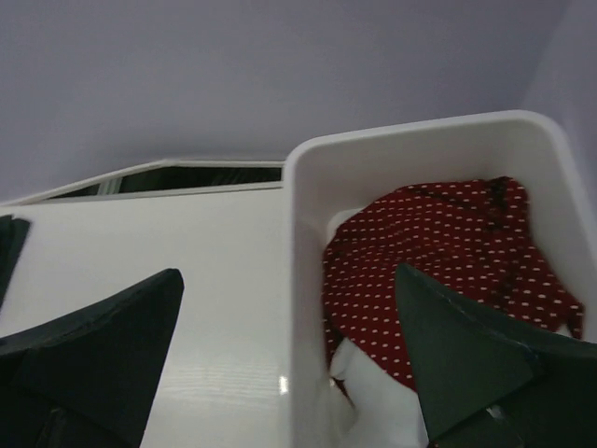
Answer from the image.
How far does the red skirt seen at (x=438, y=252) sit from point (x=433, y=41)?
About 22.6 centimetres.
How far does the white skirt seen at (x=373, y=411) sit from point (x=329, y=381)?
About 5.8 centimetres.
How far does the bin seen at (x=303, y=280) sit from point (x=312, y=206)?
About 10.5 centimetres.
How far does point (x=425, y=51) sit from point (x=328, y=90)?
About 11.9 centimetres.
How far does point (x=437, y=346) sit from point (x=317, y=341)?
About 30.8 centimetres.
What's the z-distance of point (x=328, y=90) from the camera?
About 45.1 centimetres.
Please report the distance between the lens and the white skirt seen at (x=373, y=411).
About 37.8 centimetres.
